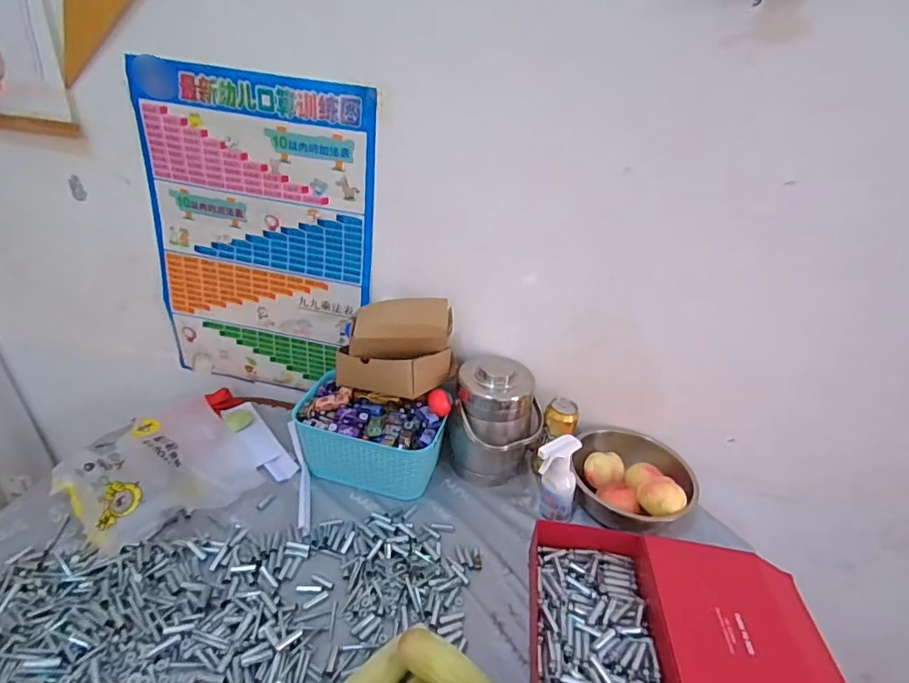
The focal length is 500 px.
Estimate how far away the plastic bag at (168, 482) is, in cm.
91.9
